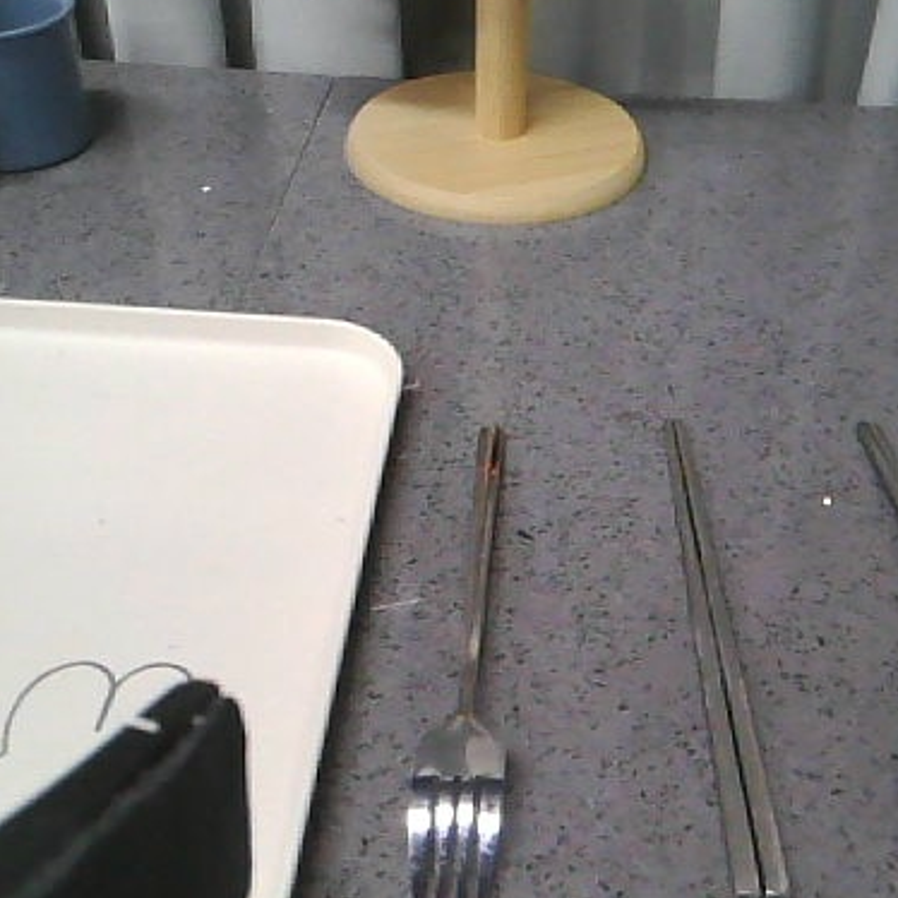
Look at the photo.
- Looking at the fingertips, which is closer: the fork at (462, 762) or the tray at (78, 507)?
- the fork
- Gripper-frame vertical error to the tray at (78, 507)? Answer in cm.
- down: 8.5 cm
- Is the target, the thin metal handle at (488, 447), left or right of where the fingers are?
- left
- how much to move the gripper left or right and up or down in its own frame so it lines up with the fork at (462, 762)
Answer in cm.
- left: 3.1 cm, down: 11.9 cm
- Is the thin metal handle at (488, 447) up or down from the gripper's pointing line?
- down
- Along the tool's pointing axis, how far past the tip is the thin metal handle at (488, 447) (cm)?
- 28.9 cm
